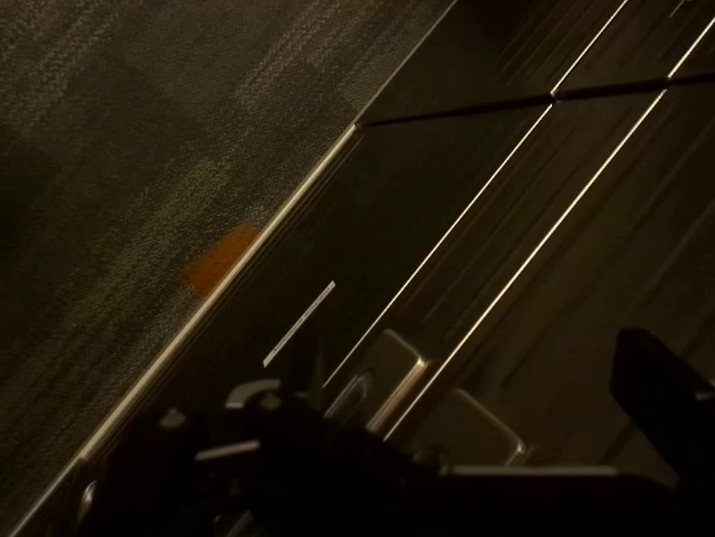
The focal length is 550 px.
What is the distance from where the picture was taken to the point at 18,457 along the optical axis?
0.88m

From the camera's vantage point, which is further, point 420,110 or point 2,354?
point 2,354

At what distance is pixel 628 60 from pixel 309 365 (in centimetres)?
28.9

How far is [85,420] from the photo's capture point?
0.90 m

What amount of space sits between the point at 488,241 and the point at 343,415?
0.422 feet

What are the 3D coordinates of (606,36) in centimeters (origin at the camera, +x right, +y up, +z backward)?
(16.5, 15.4, -36.1)

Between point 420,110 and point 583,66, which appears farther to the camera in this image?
point 420,110

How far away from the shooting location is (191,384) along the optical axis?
581 mm

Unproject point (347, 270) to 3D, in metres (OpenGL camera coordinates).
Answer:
(-0.008, -0.002, -0.450)

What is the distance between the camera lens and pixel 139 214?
0.86 m

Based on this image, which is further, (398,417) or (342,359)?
(342,359)

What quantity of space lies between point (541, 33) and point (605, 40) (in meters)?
0.11

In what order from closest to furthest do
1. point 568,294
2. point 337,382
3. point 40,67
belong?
point 568,294 < point 337,382 < point 40,67

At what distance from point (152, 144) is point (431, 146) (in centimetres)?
53.4

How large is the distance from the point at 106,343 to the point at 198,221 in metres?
0.24

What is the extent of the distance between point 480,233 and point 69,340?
767 millimetres

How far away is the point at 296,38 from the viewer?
88.9 cm

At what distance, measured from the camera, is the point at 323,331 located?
1.339ft

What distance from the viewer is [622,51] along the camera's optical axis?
333 millimetres

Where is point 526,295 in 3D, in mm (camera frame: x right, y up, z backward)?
(80, -13, -257)

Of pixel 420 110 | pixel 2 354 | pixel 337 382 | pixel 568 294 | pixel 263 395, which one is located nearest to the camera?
pixel 263 395

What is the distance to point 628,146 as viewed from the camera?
0.880 ft

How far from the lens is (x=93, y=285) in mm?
862
